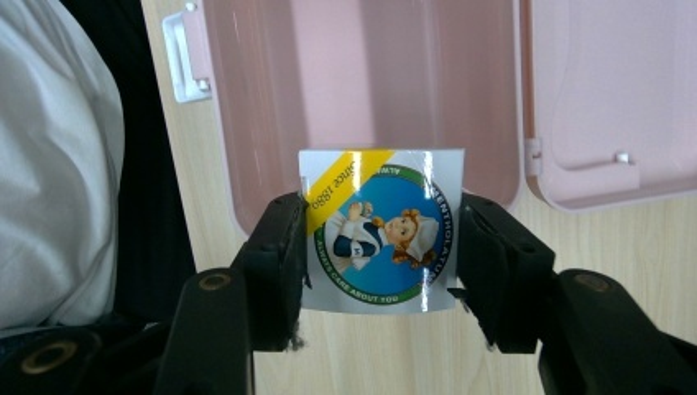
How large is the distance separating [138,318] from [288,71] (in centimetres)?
32.5

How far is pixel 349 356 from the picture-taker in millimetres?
343

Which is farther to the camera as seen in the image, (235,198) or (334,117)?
(334,117)

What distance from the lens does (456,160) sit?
3.66 inches

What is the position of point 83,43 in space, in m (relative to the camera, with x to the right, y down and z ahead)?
(-0.228, -0.132, 0.305)

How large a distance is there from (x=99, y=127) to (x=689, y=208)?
1.780 ft

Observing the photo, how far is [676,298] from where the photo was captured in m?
0.346

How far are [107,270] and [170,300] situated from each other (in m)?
0.075

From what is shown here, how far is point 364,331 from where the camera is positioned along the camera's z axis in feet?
1.114

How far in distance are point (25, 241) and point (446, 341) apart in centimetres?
37.8

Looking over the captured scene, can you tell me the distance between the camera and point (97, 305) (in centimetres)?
36.8

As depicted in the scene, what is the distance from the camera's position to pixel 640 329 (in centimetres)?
5.6

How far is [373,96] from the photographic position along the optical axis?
0.987 feet

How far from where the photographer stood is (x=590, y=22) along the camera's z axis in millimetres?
236

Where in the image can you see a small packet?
(378,229)

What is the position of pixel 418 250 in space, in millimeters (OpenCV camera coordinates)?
(19, 14, 96)

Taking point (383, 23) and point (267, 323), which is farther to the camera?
point (383, 23)

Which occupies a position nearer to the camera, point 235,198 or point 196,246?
point 235,198
